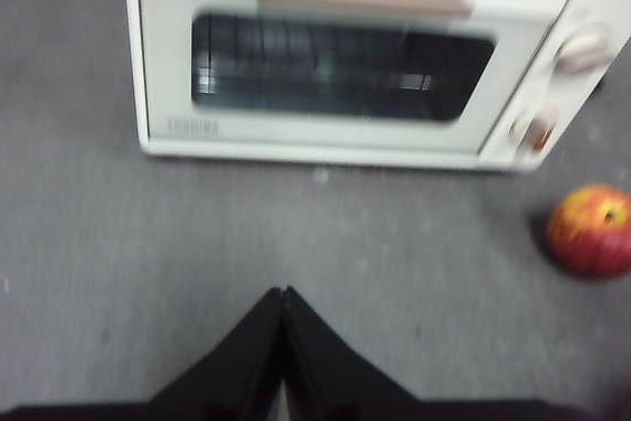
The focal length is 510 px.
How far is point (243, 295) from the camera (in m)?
0.372
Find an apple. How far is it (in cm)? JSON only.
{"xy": [589, 230], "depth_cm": 39.7}
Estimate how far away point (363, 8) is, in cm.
32.1
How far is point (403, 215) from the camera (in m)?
0.451
